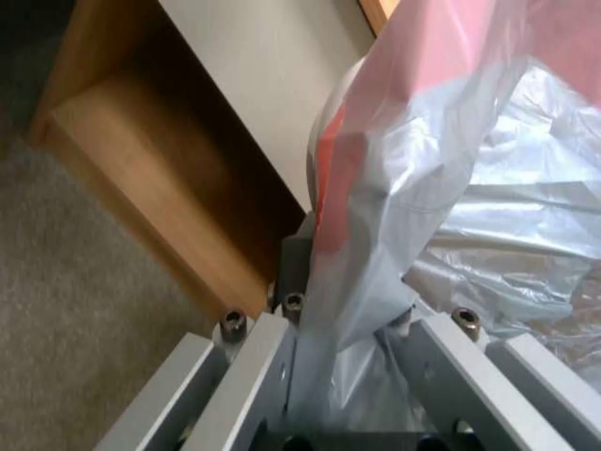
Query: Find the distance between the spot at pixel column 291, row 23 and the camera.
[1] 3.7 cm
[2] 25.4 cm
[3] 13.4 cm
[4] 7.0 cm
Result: 2
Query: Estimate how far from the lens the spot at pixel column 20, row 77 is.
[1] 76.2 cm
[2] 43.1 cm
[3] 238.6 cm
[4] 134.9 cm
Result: 2
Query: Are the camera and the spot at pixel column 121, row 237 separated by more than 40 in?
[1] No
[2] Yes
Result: 1
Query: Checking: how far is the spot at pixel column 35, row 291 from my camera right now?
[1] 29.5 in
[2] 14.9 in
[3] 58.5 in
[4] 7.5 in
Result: 2
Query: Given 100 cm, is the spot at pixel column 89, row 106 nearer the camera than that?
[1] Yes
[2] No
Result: 1
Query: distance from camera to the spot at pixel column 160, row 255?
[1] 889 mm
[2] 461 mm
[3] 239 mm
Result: 2
